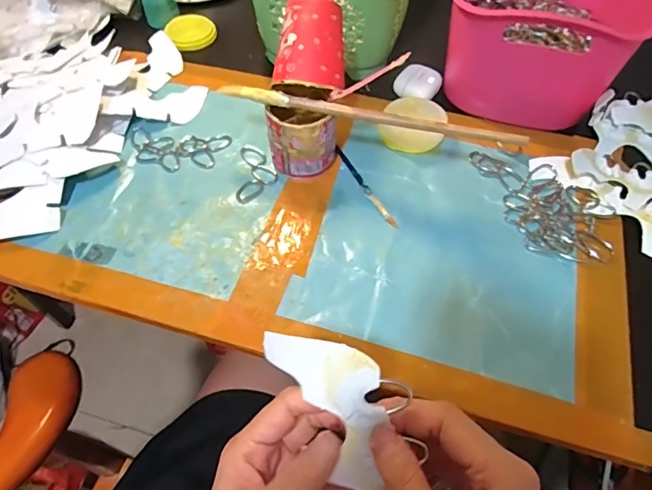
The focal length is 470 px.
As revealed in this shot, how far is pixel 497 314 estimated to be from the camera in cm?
38.8

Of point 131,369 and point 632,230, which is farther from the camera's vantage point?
point 131,369

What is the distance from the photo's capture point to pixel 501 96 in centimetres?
48.7

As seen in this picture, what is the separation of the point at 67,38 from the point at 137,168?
228mm

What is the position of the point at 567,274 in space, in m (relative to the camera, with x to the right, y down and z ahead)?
(0.211, 0.026, 0.414)

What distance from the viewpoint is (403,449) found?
0.24 m

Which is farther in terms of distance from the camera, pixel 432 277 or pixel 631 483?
pixel 631 483

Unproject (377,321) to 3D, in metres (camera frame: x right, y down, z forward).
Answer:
(0.042, 0.062, 0.387)

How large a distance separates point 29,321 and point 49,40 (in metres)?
0.84

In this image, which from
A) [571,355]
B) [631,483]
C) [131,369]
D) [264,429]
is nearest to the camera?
[264,429]

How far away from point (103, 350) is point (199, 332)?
3.020 feet

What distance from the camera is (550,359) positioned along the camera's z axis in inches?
14.53

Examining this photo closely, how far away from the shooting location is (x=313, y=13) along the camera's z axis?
0.40m

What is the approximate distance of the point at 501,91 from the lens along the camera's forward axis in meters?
0.48

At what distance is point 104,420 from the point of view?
1.08 metres

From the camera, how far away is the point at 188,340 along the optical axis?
1151 millimetres

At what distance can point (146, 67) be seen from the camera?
546 mm

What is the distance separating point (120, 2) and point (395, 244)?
46.8 centimetres

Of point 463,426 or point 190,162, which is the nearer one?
point 463,426

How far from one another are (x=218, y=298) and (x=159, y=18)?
401 mm

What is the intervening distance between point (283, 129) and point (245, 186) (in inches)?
2.89

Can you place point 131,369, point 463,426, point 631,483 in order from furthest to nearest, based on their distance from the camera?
point 131,369 > point 631,483 > point 463,426

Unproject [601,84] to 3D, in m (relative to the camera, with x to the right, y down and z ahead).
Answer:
(0.262, -0.152, 0.450)
